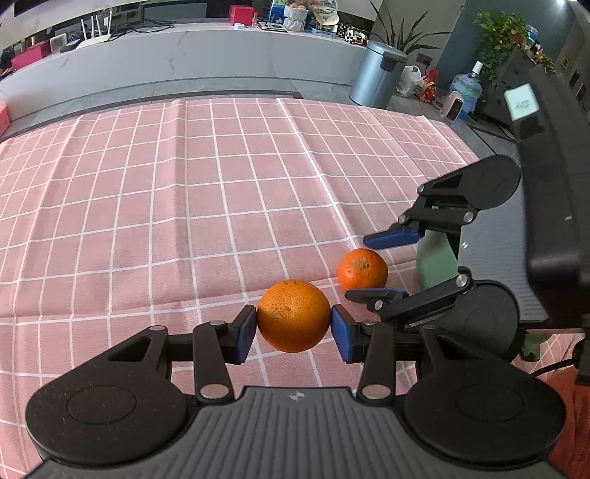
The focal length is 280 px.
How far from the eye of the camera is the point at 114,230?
0.22 metres

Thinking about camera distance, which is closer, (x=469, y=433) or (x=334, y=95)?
(x=469, y=433)

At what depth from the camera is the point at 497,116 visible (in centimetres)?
208.8

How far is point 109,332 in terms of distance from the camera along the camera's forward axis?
172 mm

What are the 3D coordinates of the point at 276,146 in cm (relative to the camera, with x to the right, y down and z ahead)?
(-2.6, -13.0, 34.6)

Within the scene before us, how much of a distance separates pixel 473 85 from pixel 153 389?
8.508 ft

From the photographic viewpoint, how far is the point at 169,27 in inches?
41.14

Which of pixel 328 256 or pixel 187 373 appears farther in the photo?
pixel 328 256

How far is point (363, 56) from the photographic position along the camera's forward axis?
1424 millimetres

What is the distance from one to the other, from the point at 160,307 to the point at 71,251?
116 millimetres

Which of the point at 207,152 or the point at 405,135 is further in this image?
the point at 405,135

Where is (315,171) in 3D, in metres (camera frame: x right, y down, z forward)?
(0.024, -0.091, 0.331)

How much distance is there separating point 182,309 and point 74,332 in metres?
0.10

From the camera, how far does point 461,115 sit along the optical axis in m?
1.88

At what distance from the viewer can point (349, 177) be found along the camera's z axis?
1.115ft

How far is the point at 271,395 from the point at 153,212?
0.24 m

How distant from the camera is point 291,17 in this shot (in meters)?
1.22
